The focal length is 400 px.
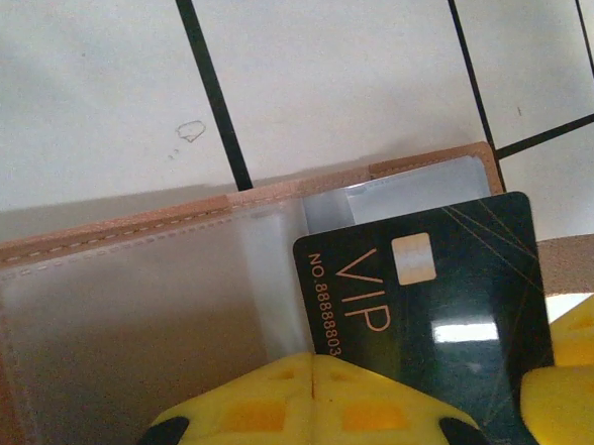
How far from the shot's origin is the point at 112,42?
0.083 metres

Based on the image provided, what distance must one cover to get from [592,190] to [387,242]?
15.2 centimetres

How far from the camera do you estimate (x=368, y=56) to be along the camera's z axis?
11.9 centimetres

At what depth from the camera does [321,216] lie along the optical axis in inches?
4.08

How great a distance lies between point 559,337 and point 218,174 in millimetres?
88

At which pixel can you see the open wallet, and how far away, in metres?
(131, 289), 0.080 metres

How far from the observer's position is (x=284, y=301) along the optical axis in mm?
95

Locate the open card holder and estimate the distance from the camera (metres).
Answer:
[112, 319], 0.077 metres

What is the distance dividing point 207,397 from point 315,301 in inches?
1.26

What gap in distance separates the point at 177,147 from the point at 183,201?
0.012 meters

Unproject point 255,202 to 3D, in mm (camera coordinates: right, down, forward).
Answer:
(-10, -5, 95)

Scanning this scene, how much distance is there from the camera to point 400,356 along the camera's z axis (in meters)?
0.091

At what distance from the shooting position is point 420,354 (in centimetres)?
9.0

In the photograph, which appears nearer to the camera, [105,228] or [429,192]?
[105,228]

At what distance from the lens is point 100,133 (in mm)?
80

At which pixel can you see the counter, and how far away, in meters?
(334,78), 0.112 meters

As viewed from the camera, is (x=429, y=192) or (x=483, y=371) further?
(x=429, y=192)

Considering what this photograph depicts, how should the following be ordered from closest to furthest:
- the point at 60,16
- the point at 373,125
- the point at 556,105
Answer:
1. the point at 60,16
2. the point at 373,125
3. the point at 556,105

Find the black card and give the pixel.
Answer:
(456,289)

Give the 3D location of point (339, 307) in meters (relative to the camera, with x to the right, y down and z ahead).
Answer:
(0.010, 0.019, 0.091)

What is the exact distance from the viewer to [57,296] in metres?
0.073
